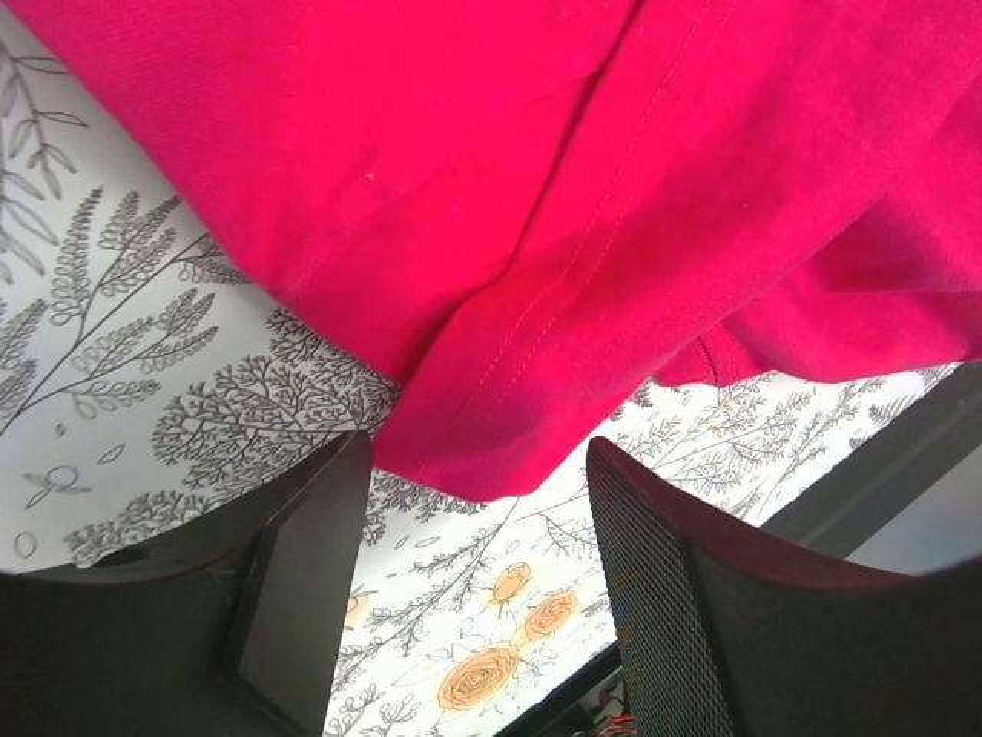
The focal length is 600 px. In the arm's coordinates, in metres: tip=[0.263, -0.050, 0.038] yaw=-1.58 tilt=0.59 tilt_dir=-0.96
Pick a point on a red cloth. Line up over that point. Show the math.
Red cloth: at (540, 206)
Where the gripper would land: (464, 437)
Offset right in the image ≈ 0.029 m
Offset up in the image ≈ 0.051 m
Image right, in the arm's axes = (cos(yaw), sin(yaw)) = (cos(-1.58), sin(-1.58)) = (-0.009, -1.000)
Image up, in the arm's axes = (-sin(yaw), cos(yaw)) = (1.000, -0.009)
Move = offset right * image right + offset up * image up = 0.029 * (-0.009, -1.000) + 0.051 * (1.000, -0.009) = (0.051, -0.029) m
New position = tip + move = (0.263, -0.050) + (0.051, -0.029) = (0.314, -0.079) m
Distance to move = sqrt(0.051^2 + (-0.029)^2) = 0.059 m
Already lined up (within 0.02 m)? 0.059 >= 0.02, so no
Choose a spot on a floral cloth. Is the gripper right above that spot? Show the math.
Floral cloth: at (161, 390)
Where the gripper would land: (464, 437)
Offset right in the image ≈ -0.063 m
Offset up in the image ≈ 0.019 m
Image right, in the arm's axes = (cos(yaw), sin(yaw)) = (cos(-1.58), sin(-1.58)) = (-0.009, -1.000)
Image up, in the arm's axes = (-sin(yaw), cos(yaw)) = (1.000, -0.009)
Move = offset right * image right + offset up * image up = -0.063 * (-0.009, -1.000) + 0.019 * (1.000, -0.009) = (0.020, 0.063) m
New position = tip + move = (0.263, -0.050) + (0.020, 0.063) = (0.283, 0.013) m
Distance to move = sqrt(0.020^2 + 0.063^2) = 0.066 m
Lined up (within 0.02 m)? 0.066 >= 0.02, so no
